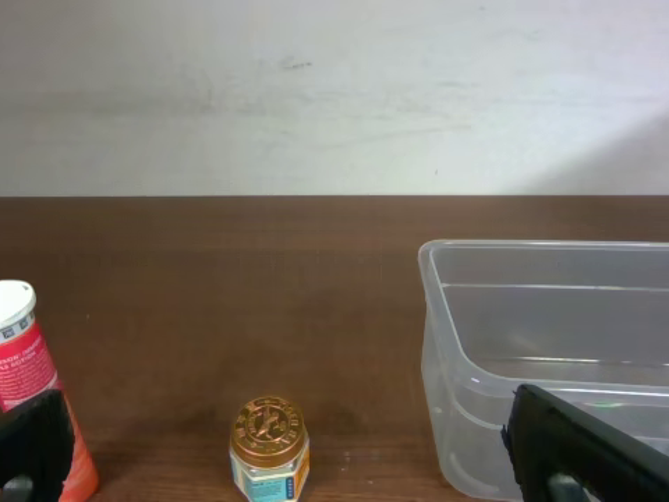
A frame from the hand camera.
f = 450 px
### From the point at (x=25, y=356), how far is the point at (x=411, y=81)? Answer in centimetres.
51.9cm

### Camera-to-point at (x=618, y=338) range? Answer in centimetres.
34.1cm

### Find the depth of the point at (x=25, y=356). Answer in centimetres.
19.2cm

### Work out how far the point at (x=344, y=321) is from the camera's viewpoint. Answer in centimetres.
40.2cm

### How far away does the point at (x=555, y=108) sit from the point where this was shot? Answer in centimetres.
59.3cm

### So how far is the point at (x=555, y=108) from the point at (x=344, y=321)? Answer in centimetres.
40.8cm

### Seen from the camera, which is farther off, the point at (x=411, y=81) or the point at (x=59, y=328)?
the point at (x=411, y=81)

